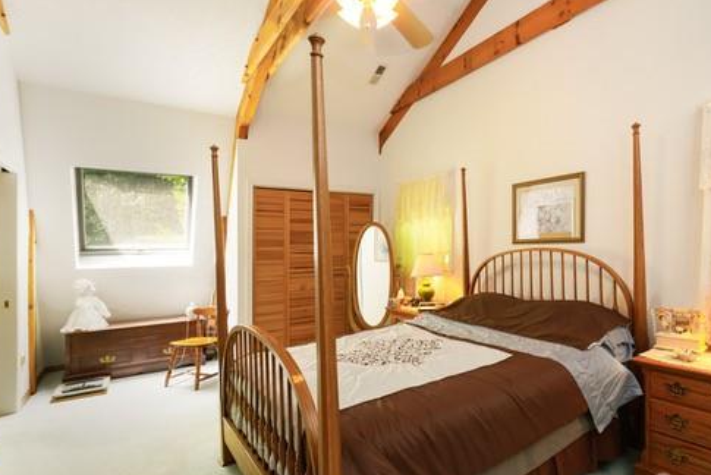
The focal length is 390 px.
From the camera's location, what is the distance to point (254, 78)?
3.90 meters

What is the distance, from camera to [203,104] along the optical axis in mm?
4670

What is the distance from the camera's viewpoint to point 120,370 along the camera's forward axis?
4.42 meters

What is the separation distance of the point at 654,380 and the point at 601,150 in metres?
1.56

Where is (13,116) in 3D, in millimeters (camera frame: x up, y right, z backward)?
(1094, -2997, -3832)

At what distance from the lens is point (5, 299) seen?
354 centimetres

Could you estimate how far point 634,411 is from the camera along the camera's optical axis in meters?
2.34

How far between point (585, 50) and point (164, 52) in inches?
144

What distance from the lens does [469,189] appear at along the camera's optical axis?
151 inches

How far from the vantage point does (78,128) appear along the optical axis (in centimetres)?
436

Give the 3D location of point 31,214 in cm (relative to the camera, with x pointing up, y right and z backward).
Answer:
(24, -314, -427)

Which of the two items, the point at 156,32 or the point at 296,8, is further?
the point at 156,32

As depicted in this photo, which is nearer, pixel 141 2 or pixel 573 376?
pixel 573 376

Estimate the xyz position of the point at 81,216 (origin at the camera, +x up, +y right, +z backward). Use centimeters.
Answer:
(25, -291, -461)

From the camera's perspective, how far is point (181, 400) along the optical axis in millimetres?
3715

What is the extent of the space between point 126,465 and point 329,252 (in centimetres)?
238

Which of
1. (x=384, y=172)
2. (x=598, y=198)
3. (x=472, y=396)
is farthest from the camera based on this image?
(x=384, y=172)

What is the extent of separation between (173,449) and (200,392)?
1.09 metres

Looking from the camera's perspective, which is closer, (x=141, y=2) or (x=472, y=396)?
(x=472, y=396)

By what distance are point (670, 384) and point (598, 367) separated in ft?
1.10

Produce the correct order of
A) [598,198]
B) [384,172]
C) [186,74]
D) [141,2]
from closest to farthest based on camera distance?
1. [598,198]
2. [141,2]
3. [186,74]
4. [384,172]

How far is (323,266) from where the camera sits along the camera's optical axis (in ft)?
3.91

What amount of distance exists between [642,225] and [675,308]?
21.0 inches
